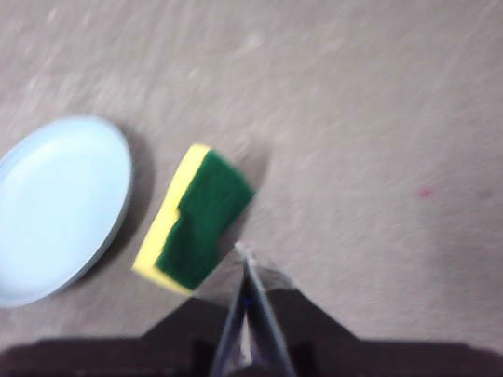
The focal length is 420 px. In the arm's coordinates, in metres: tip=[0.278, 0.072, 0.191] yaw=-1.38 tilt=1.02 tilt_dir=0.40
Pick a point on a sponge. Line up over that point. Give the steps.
Sponge: pixel (195, 220)
Spot straight below the gripper: (334, 367)
Gap right in the image ~ -0.083 m
Gap up in the image ~ 0.096 m
Image right, in the arm's axes = (cos(yaw), sin(yaw)) = (cos(-1.38), sin(-1.38)) = (0.190, -0.982)
Image up, in the arm's axes = (-sin(yaw), cos(yaw)) = (0.982, 0.190)
Move = gap right * image right + gap up * image up = -0.083 * (0.190, -0.982) + 0.096 * (0.982, 0.190) = (0.079, 0.100) m
New position = tip + move = (0.278, 0.072) + (0.079, 0.100) = (0.357, 0.172) m
Length of the move = sqrt(0.079**2 + 0.100**2) = 0.127 m
Already lined up (within 0.02 m)? 0.127 >= 0.02, so no
